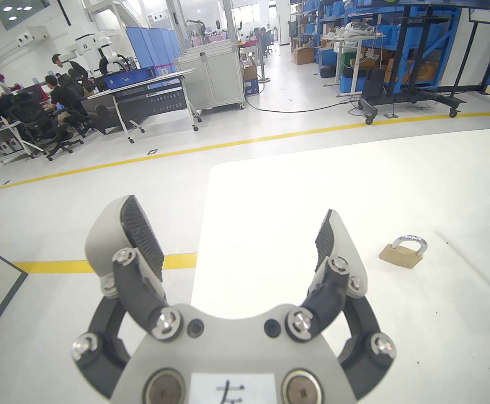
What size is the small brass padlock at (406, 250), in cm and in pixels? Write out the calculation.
Real size ≈ 4.6 cm
Edge pixels: (389, 244), (423, 256)
Size in the image = √((423 − 389)² + (256 − 244)²) = 36 px
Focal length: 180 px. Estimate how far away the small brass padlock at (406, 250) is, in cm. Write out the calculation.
Depth = focal length × real size / size in the image = 180 × 4.6 / 36 = 23.0 cm
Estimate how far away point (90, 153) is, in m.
2.758
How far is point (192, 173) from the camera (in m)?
1.831
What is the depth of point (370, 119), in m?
1.829
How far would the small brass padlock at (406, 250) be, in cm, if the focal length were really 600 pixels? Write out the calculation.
Depth = focal length × real size / size in the image = 600 × 4.6 / 36 = 76.7 cm
